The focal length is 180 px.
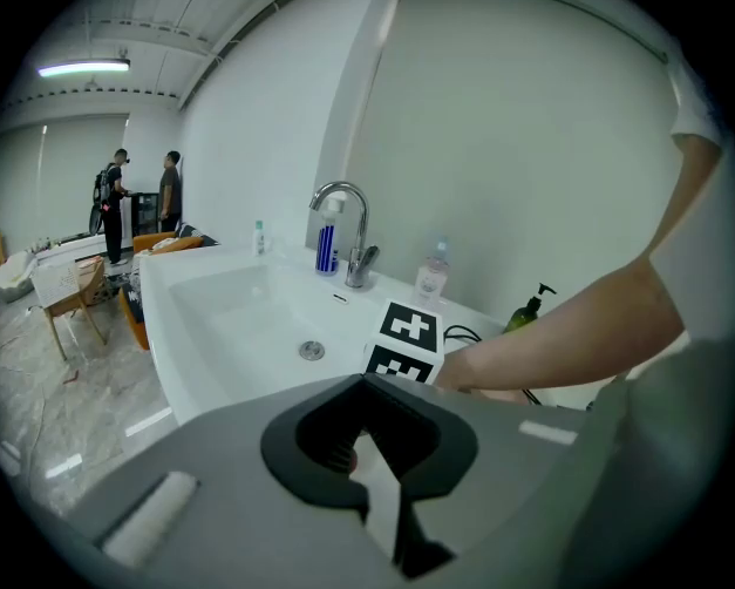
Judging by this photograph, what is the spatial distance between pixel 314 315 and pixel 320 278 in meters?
0.10

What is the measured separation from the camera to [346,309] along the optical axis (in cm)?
45.3

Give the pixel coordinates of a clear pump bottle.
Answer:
(433, 276)

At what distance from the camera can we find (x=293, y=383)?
0.33 m

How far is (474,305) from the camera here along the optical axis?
1.919 ft

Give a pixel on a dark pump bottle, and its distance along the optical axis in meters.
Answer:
(526, 313), 0.302 meters

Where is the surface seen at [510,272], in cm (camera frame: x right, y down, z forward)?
(48.1, -7.1, 50.2)

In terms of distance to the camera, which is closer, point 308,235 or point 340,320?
point 340,320

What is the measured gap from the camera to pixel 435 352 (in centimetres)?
13.9

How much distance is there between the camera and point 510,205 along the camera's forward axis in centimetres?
44.5

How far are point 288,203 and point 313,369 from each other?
606mm

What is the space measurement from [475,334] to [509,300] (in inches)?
10.85

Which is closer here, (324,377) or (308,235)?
(324,377)

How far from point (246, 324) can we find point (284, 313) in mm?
116

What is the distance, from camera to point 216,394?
239 millimetres

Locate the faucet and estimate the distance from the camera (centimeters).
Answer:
(354, 270), 45.5 centimeters

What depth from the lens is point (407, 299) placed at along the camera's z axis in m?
0.46

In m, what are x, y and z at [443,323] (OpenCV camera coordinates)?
(0.193, 0.073, 0.427)

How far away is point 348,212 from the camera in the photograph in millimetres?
686

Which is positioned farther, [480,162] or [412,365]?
[480,162]
